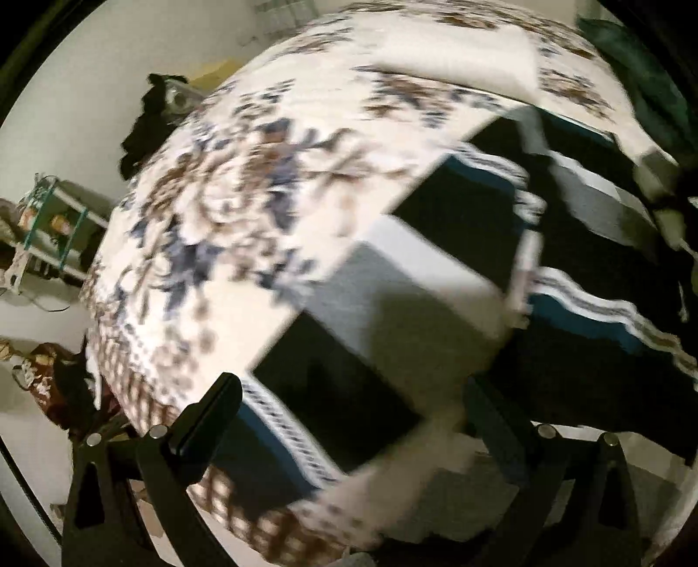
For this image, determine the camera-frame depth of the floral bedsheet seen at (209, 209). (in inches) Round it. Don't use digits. eleven inches
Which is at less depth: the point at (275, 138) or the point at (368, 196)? the point at (368, 196)
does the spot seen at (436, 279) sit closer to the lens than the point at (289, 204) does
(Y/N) Y
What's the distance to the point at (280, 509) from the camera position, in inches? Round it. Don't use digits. six inches
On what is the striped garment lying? On the floral bedsheet.
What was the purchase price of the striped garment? The photo cannot tell.
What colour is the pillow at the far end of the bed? The pillow is white.
